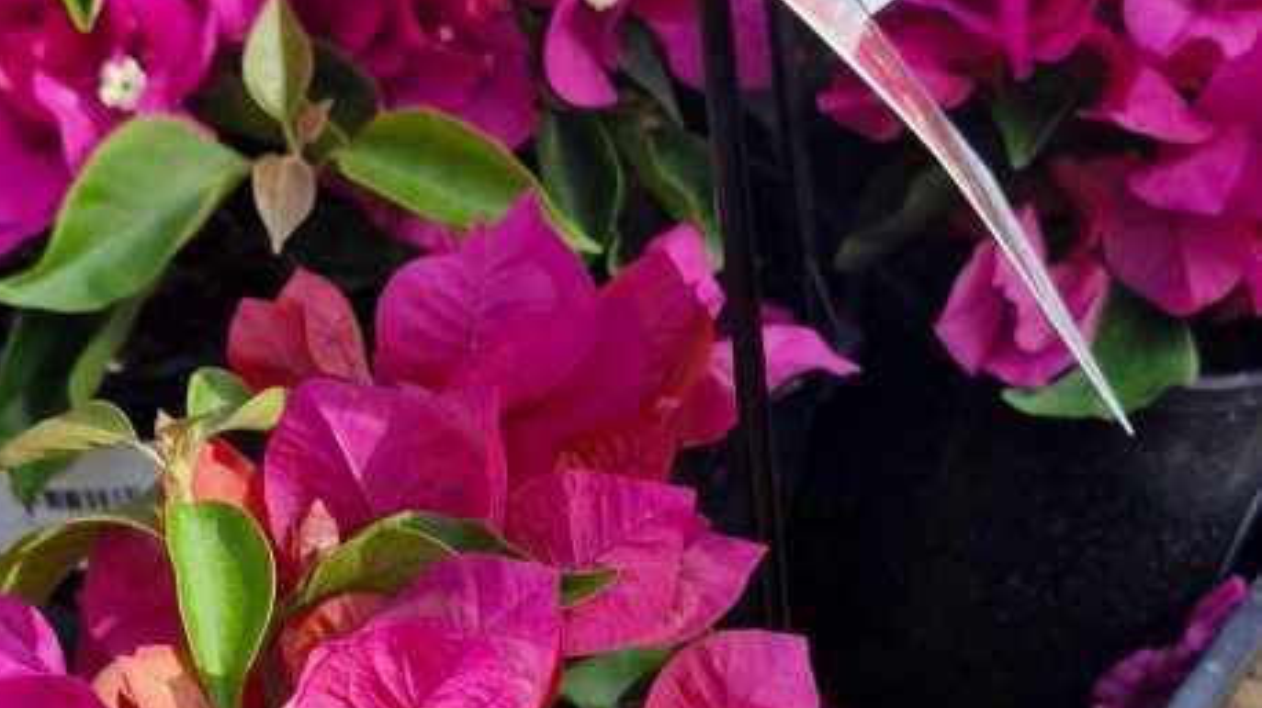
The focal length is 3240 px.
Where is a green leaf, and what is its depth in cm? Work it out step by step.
Position in the image: (417, 555)
Edge pixels: (315, 563), (613, 571)
Apparent size = sqrt((613 - 315)**2 + (571 - 563)**2) = 298 px
Actual size ~ 6.8 cm
Distance from the camera = focal length * actual size / apparent size = 3240 * 6.8 / 298 = 73.9 cm
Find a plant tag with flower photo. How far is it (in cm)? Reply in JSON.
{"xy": [866, 53], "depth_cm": 72.7}
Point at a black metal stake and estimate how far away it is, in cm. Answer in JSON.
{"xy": [737, 221], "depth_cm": 74.9}
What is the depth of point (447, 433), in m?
0.758
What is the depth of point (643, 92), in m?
1.050
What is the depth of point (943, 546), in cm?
110.8
